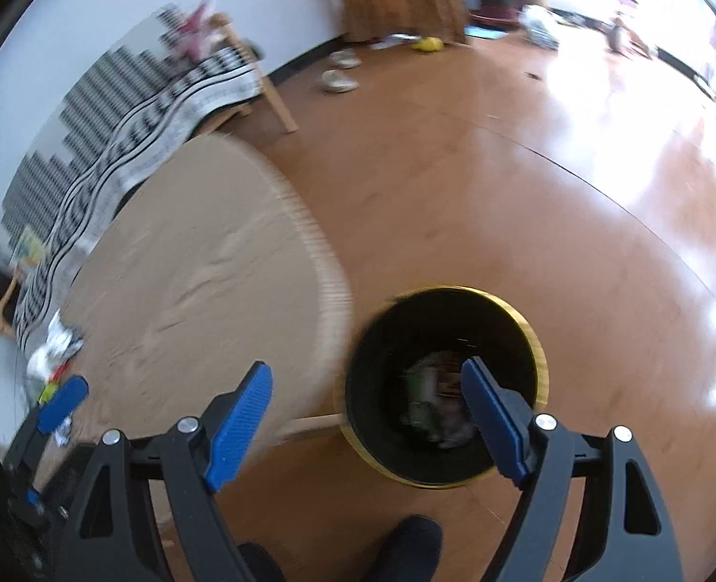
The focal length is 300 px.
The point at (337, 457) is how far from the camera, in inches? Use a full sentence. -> Relative to the camera, the point at (337, 457) sits at a depth of 21.1 in.
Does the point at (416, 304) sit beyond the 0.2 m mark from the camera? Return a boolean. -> true
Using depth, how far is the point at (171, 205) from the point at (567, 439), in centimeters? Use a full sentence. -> The 3D distance between the point at (171, 205) and the point at (567, 439) comes to 42.7 cm.
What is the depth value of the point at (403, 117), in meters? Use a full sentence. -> The camera is separated from the point at (403, 117) by 0.929 m.
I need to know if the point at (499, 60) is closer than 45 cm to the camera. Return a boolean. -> false
